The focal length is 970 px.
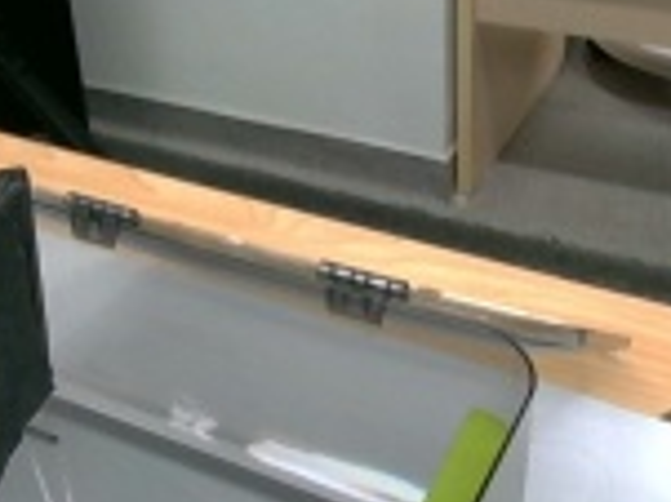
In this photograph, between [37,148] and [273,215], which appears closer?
[273,215]

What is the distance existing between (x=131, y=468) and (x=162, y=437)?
0.057 ft

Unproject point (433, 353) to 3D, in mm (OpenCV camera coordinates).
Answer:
(30, 30, 299)

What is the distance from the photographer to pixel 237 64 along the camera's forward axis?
1698 millimetres

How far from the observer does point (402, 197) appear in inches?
65.91

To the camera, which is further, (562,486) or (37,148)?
(37,148)

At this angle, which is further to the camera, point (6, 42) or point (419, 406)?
point (6, 42)

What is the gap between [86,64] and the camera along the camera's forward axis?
1879 millimetres

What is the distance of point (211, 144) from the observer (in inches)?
72.21

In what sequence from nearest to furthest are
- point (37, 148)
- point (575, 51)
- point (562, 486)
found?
1. point (562, 486)
2. point (37, 148)
3. point (575, 51)

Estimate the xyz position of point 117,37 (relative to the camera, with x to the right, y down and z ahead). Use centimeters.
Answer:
(-40.8, -40.3, 180.0)

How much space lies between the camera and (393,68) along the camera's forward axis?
5.107 ft

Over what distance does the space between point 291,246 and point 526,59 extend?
1351 millimetres

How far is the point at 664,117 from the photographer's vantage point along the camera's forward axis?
184.4 centimetres

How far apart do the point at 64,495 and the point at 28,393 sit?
11.44 inches

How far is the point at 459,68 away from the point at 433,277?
1.082 meters

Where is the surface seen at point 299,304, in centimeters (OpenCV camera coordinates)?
(-1.1, 1.6, 31.4)

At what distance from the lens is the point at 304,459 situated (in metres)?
0.372

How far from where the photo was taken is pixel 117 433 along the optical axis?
391 millimetres

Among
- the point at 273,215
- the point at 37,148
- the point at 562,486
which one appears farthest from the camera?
the point at 37,148

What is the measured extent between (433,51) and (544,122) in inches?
17.46

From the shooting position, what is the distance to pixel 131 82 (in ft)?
6.087

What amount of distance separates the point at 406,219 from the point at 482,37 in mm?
328
